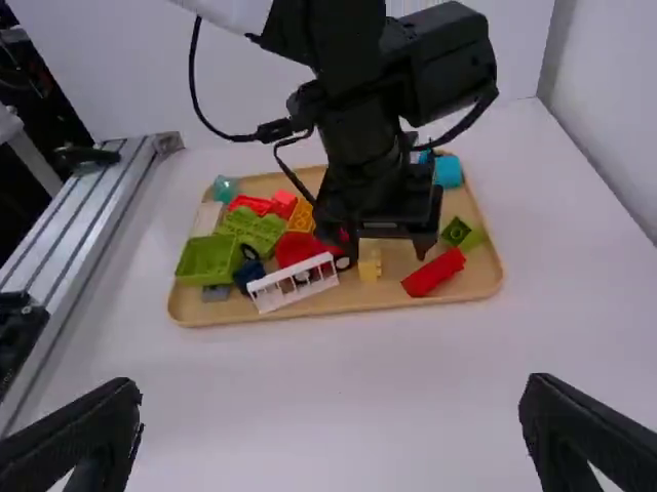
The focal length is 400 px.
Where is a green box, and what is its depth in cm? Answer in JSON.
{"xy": [210, 258], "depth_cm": 49.3}
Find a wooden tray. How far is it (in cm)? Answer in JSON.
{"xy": [479, 281], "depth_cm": 43.3}
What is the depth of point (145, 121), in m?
0.711
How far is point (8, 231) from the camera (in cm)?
102.9
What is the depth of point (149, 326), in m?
0.467
